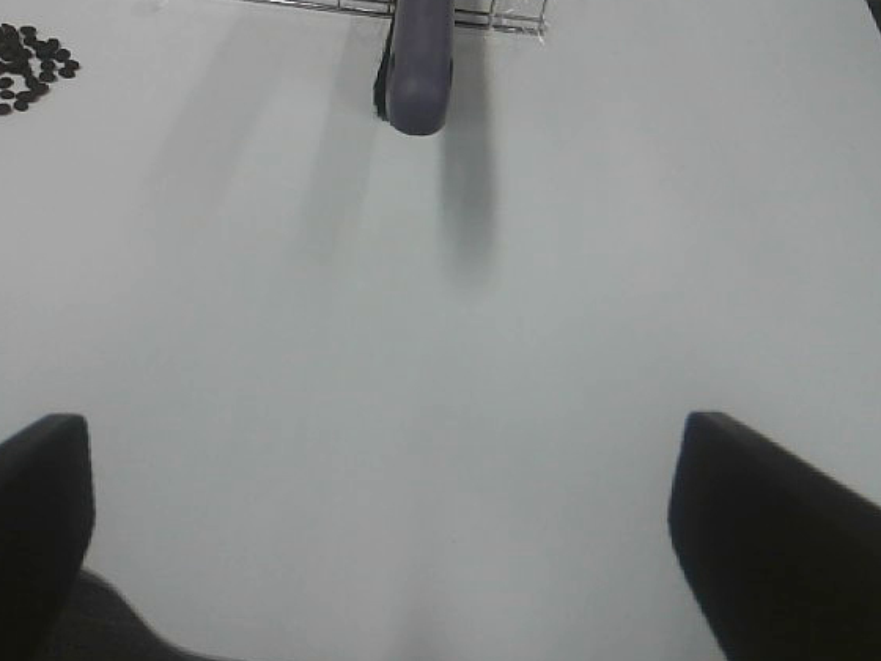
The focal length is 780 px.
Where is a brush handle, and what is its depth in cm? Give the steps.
Location: (423, 25)
Edges: (393, 19), (454, 27)
Size in pixels = √((454 - 393)² + (27 - 19)²) = 62 px
True size ≈ 2.7 cm
Depth = focal length · true size / size in pixels = 780 · 2.7 / 62 = 34.0 cm
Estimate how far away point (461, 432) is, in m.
0.369
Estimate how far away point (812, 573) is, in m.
0.088
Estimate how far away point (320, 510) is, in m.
0.342
